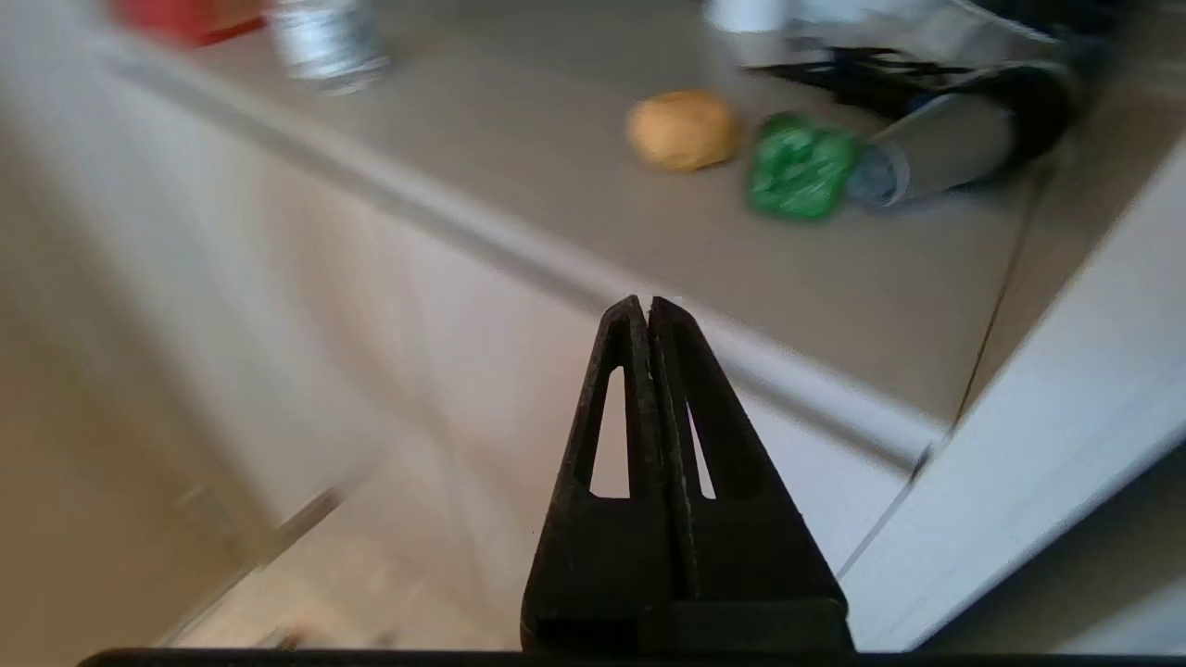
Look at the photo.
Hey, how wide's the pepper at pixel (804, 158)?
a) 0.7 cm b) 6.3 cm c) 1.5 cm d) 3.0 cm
b)
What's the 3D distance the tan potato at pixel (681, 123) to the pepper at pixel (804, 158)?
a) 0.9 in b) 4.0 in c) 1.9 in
b)
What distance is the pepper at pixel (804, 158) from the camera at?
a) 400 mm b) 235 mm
a)
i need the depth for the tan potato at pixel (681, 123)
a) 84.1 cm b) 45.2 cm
b)
